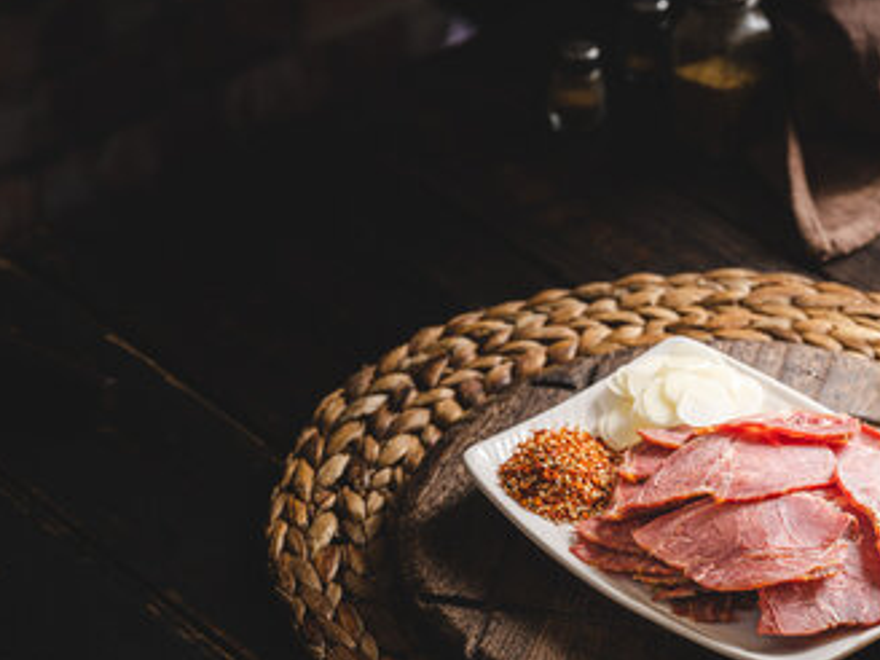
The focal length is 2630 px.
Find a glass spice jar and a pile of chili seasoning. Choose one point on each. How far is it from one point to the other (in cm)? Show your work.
Glass spice jar: at (642, 60), depth ~ 157.7 cm
Pile of chili seasoning: at (559, 473), depth ~ 119.4 cm
Offset across the image ~ 24.6 cm
Depth offset = 157.7 - 119.4 = 38.3 cm
Total distance = sqrt(offset across the image**2 + depth offset**2) = sqrt(24.6**2 + 38.3**2) = 45.5 cm
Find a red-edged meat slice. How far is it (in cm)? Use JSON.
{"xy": [728, 473], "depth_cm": 116.3}
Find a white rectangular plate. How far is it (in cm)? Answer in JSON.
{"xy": [728, 637], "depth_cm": 113.0}
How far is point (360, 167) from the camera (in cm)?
156.5
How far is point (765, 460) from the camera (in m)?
1.171
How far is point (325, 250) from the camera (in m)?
1.497
